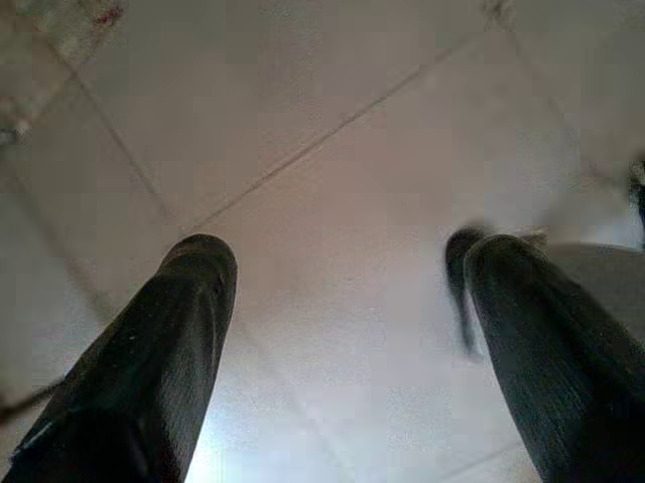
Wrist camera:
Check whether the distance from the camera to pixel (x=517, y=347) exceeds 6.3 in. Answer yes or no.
No.
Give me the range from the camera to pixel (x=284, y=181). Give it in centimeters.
65.7 cm.
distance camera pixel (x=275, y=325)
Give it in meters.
0.707 m.
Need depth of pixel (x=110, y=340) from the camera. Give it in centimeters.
6.2 cm.
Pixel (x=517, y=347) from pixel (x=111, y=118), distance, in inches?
30.6 in.
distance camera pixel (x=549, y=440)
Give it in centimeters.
6.9 cm.
